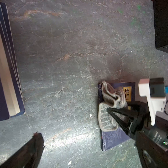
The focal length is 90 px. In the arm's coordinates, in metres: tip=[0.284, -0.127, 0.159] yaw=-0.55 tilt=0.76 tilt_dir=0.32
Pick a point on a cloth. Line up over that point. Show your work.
Cloth: at (106, 121)
Spot straight below the gripper: (57, 111)
Gap right in the image ~ 0.139 m
Gap up in the image ~ -0.039 m
Image right, in the arm's axes = (cos(yaw), sin(yaw)) = (cos(-0.55), sin(-0.55)) = (0.853, -0.523)
Image up, in the arm's axes = (-sin(yaw), cos(yaw)) = (0.523, 0.853)
Move = gap right * image right + gap up * image up = 0.139 * (0.853, -0.523) + (-0.039) * (0.523, 0.853) = (0.098, -0.106) m
Target = tip + move = (0.284, -0.127) + (0.098, -0.106) = (0.382, -0.233) m
Distance to move = sqrt(0.098**2 + (-0.106)**2) = 0.144 m
Lined up before moving (within 0.02 m)? 0.144 >= 0.02, so no
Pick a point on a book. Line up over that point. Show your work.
Book: at (114, 139)
Spot straight below the gripper: (57, 111)
Gap right in the image ~ 0.173 m
Gap up in the image ~ -0.096 m
Image right, in the arm's axes = (cos(yaw), sin(yaw)) = (cos(-0.55), sin(-0.55)) = (0.853, -0.523)
Image up, in the arm's axes = (-sin(yaw), cos(yaw)) = (0.523, 0.853)
Move = gap right * image right + gap up * image up = 0.173 * (0.853, -0.523) + (-0.096) * (0.523, 0.853) = (0.097, -0.172) m
Target = tip + move = (0.284, -0.127) + (0.097, -0.172) = (0.381, -0.299) m
Distance to move = sqrt(0.097**2 + (-0.172)**2) = 0.197 m
Lined up before moving (within 0.02 m)? 0.197 >= 0.02, so no
